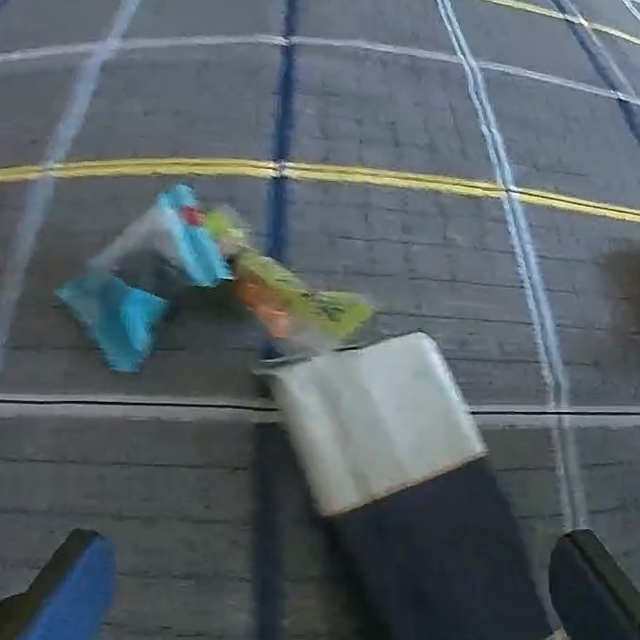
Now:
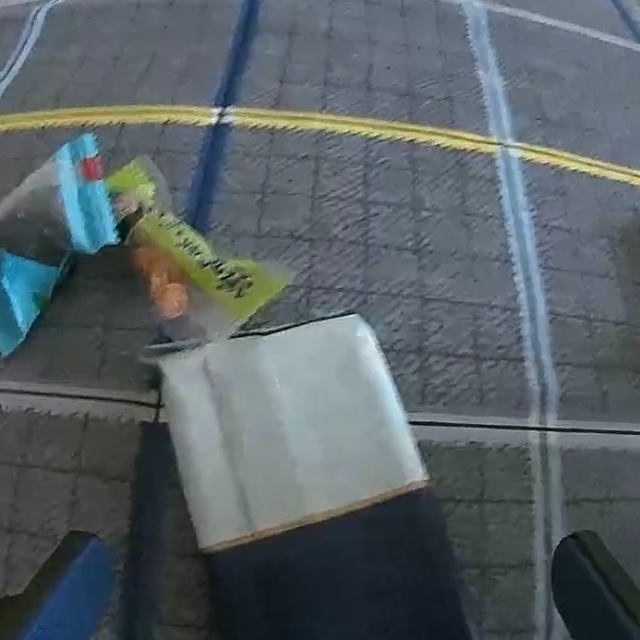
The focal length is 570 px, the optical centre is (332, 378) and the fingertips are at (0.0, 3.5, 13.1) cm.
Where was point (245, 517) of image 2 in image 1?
[358, 487]
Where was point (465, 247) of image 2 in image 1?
[488, 276]
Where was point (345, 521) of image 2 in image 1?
[431, 485]
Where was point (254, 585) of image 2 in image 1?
[370, 540]
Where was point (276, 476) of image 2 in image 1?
[379, 454]
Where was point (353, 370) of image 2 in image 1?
[425, 373]
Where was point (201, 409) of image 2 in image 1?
[316, 408]
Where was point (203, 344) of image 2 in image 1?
[310, 357]
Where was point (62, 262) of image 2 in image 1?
[172, 295]
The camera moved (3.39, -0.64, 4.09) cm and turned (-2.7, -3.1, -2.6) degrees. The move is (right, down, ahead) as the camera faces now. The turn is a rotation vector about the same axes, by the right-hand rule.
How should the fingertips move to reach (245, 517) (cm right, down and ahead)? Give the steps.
In image 1: (358, 487)
Lens distortion: small
Corrected for the turn = (358, 487) rotated by (2.7, 3.1, 2.6) degrees = (384, 461)
Shift in x = 384 - 245 = 139 px
Pixels from centre = 384 - 332 = 52 px
Depth = (focal length * move right - pixels from centre * move ahead) / shift = (570 * 3.39 - 52 * 4.09) / 139 = (1932.3 - 212.68) / 139 = 1719.62 / 139 = 12.4 cm
Right of the camera = (x - centre x) * depth / focal length = (245 - 332) * 12.4 / 570 = -1.9 cm
Down from the camera = (y - centre y) * depth / focal length = (517 - 378) * 12.4 / 570 = 3.0 cm
From the fingertips = (right, down, depth) - fingertips = (-1.9, 3.0, 12.4) - (0.0, 3.5, 13.1) = (-1.9, -0.5, -0.7) cm
Between the fingers? yes
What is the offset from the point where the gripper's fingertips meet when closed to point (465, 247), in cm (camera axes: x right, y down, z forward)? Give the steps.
In image 1: (488, 276)
Lens distortion: small
Corrected for the turn = (488, 276) rotated by (2.7, 3.1, 2.6) degrees = (529, 254)
Shift in x = 529 - 465 = 64 px
Pixels from centre = 529 - 332 = 197 px
Depth = (focal length * move right - pixels from centre * move ahead) / shift = (570 * 3.39 - 197 * 4.09) / 64 = (1932.3 - 805.73) / 64 = 1126.57 / 64 = 17.6 cm
Right of the camera ~ 4.3 cm
Down from the camera ~ -4.2 cm
From the fingertips = (right, down, depth) - fingertips = (4.3, -4.2, 17.6) - (0.0, 3.5, 13.1) = (4.3, -7.7, 4.5) cm
Between the fingers? no
